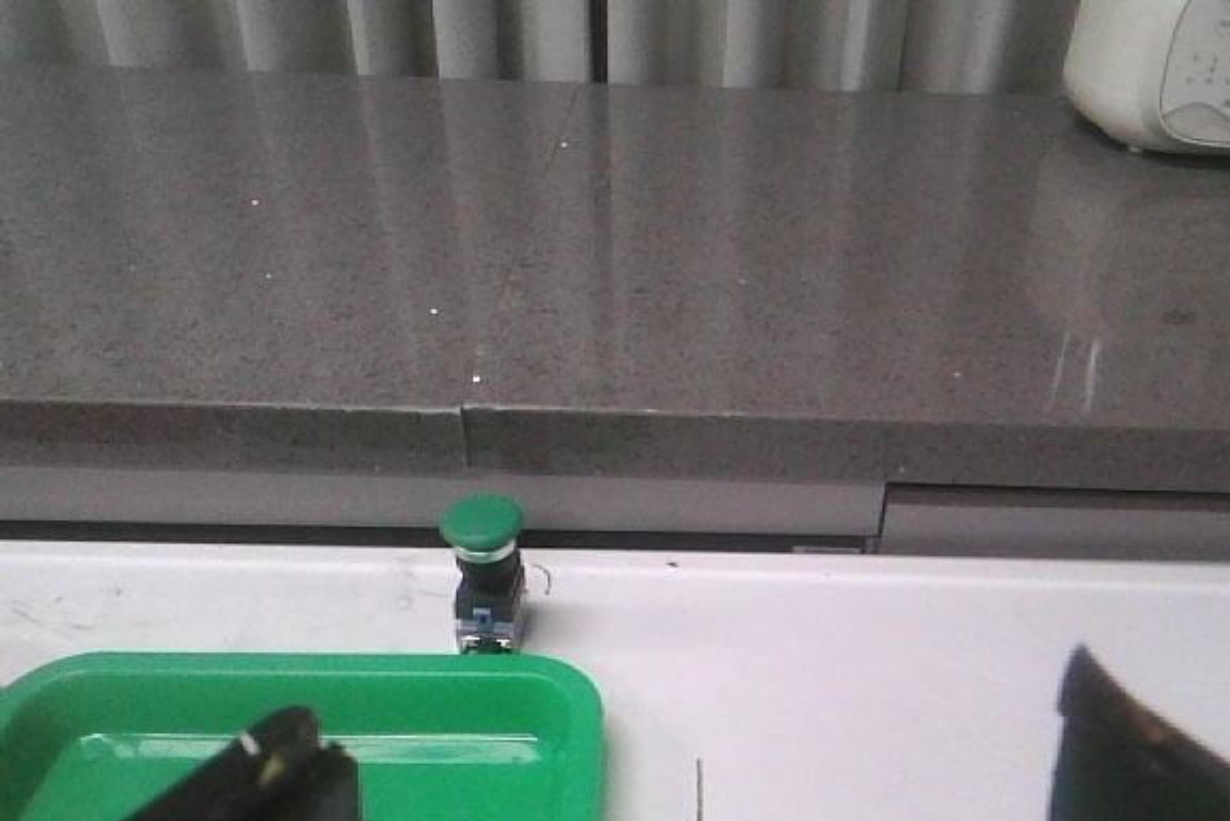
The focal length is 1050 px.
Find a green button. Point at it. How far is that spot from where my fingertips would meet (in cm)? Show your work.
Where the fingertips would meet: at (702, 775), depth ≈ 11.7 cm
Green button: at (484, 521), depth ≈ 48.8 cm
Forward = object depth - fingertip depth = 48.8 - 11.7 = 37.1 cm
Right of the fingertips ≈ -9.2 cm
Down from the fingertips ≈ -1.6 cm
Distance = √(forward² + right² + down²) = √(37.1² + (-9.2)² + (-1.6)²) = 38.3 cm
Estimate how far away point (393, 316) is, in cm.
61.6
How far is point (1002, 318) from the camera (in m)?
0.634
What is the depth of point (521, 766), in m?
0.463
